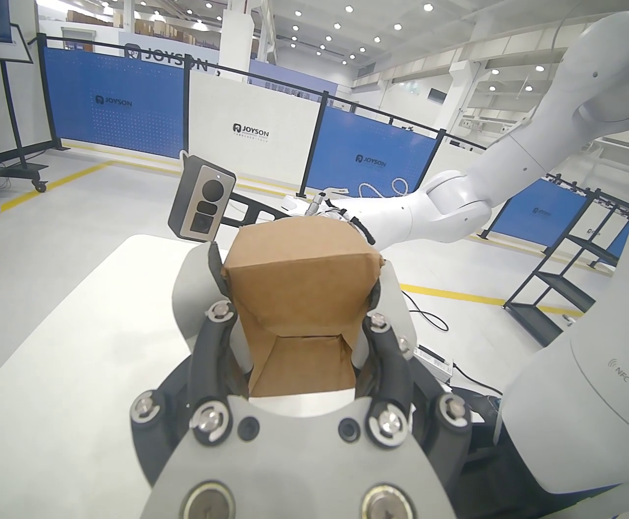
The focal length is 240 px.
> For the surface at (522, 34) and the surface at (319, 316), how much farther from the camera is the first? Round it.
roughly 329 cm
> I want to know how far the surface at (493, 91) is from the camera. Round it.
roughly 442 cm
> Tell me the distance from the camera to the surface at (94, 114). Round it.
roughly 237 cm
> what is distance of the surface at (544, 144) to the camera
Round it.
roughly 29 cm
